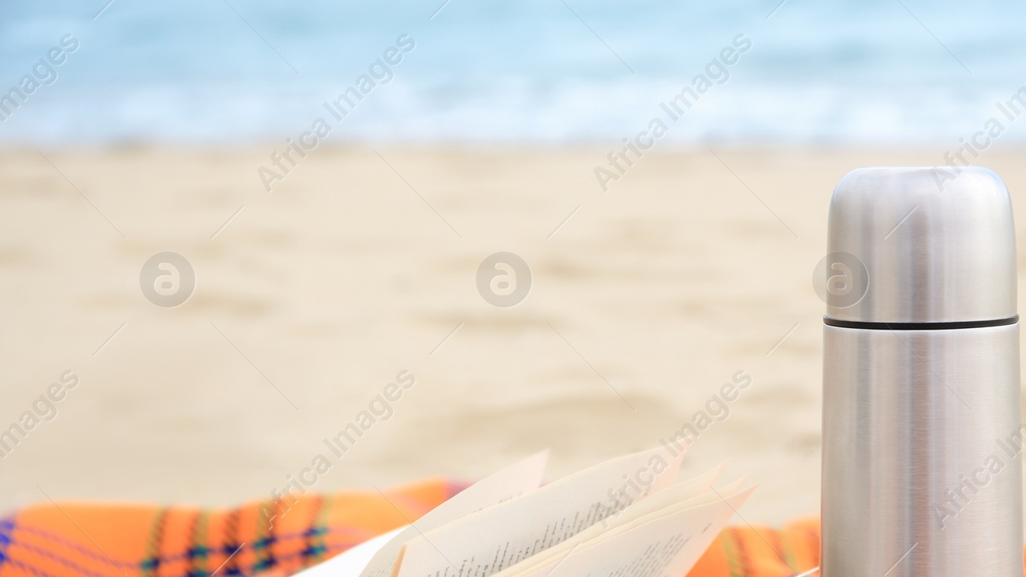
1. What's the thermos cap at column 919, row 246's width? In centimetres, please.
6.4 centimetres
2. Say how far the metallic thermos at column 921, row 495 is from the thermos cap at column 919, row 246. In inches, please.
3.4 inches
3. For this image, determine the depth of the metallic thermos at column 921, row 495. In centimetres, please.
54.4 centimetres
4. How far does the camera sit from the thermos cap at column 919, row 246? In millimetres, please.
526 millimetres
